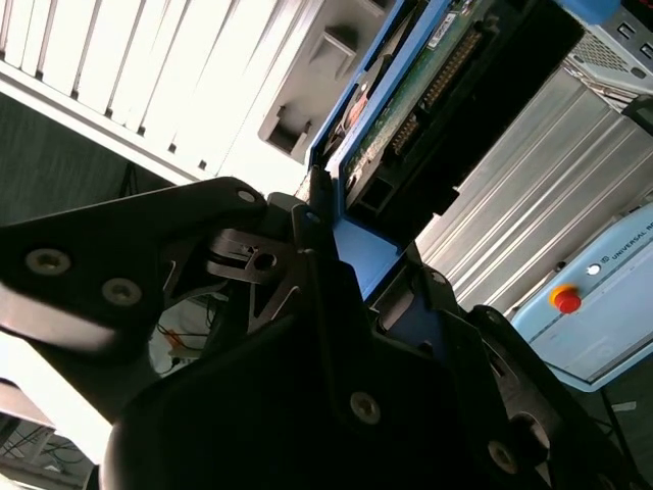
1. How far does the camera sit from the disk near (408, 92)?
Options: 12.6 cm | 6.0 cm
12.6 cm
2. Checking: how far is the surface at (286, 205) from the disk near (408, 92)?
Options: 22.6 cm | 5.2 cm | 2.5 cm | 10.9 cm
5.2 cm
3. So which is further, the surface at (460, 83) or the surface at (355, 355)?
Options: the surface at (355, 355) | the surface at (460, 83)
the surface at (460, 83)
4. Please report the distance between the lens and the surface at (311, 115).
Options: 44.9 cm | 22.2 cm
44.9 cm
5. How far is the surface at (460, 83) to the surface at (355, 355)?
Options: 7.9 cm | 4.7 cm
7.9 cm
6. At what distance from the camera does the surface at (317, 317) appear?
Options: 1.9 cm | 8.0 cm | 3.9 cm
8.0 cm
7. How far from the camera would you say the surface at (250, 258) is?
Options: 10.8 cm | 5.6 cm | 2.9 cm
10.8 cm
